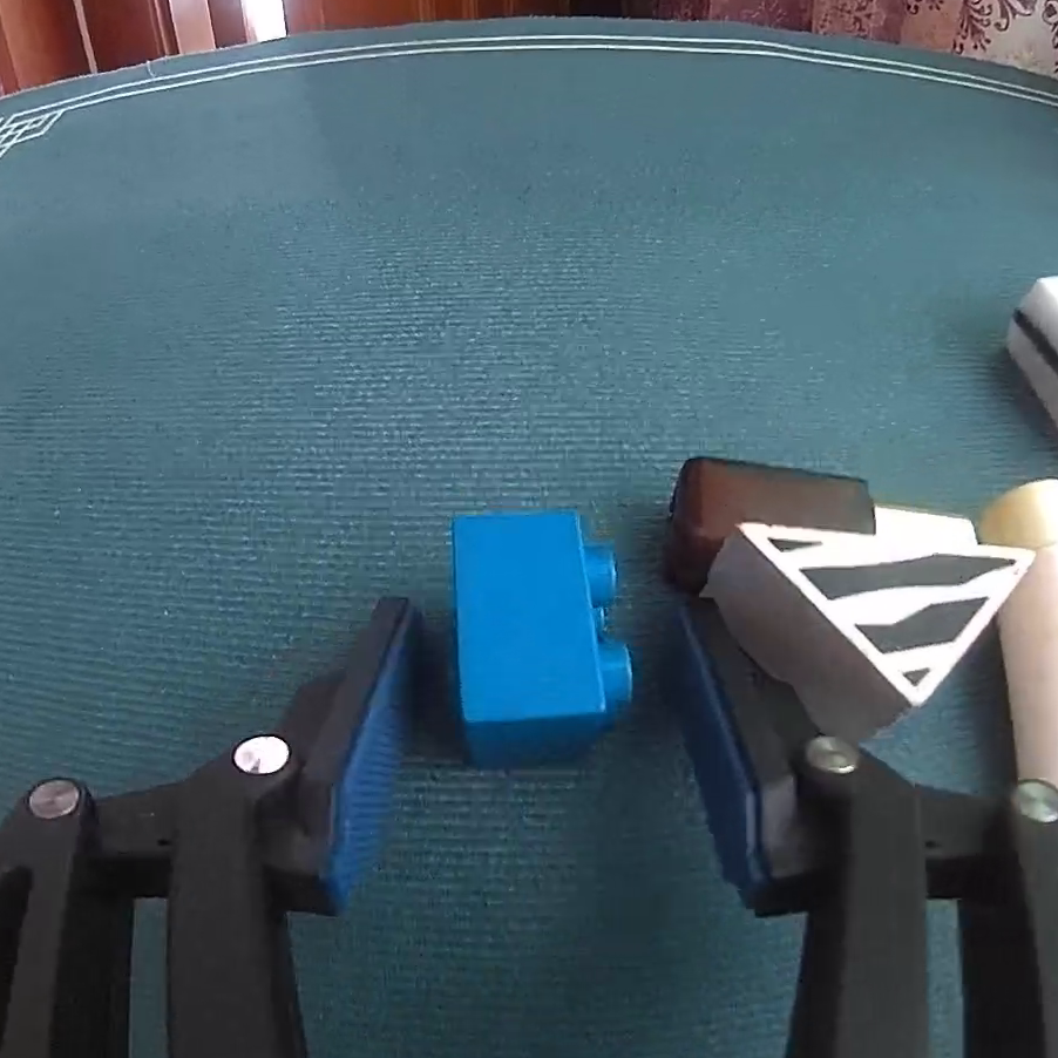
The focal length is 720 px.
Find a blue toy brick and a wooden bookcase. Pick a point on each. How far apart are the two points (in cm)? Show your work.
Blue toy brick: pixel (542, 678), depth ≈ 9.0 cm
Wooden bookcase: pixel (33, 11), depth ≈ 68.7 cm
Gap across the image ≈ 95.2 cm
Depth gap = 68.7 − 9.0 = 59.7 cm
Straight-line distance = √(gap across the image² + depth gap²) = √(95.2² + 59.7²) = 112.4 cm
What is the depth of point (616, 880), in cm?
9.8
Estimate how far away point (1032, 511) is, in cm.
11.6
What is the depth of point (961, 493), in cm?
14.5
